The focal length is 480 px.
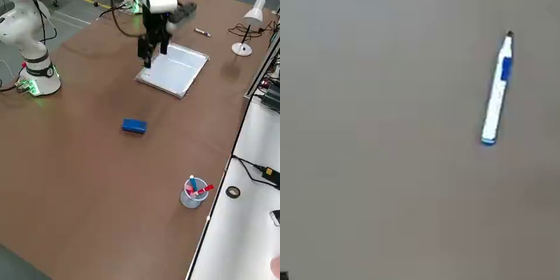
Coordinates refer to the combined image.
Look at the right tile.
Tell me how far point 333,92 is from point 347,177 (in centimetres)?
10.8

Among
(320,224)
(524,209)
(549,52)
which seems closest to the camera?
(549,52)

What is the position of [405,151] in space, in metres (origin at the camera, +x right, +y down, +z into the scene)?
(-0.017, 0.014, 0.600)

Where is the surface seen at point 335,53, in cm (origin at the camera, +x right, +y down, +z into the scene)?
(-10.2, -10.5, 59.2)

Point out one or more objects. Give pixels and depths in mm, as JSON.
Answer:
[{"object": "marker", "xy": [496, 90], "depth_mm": 563}]

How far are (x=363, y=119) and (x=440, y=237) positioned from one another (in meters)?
0.18

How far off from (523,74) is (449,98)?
0.306ft

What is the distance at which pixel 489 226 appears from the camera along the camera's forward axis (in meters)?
0.60

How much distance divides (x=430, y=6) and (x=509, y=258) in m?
0.33

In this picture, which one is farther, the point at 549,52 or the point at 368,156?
the point at 368,156

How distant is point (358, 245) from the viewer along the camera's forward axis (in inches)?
24.76

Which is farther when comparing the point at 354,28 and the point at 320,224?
the point at 320,224

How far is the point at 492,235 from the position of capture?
601mm

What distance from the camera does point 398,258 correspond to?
0.62 metres

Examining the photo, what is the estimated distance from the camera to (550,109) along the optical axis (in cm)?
56.5

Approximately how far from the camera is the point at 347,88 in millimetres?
597

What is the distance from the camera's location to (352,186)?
617 millimetres

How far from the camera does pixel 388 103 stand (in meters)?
0.59
